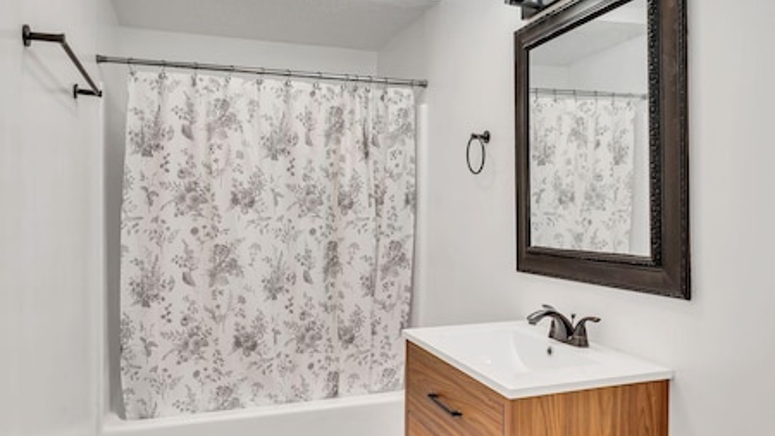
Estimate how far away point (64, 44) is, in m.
1.253
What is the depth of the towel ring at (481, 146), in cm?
215.2
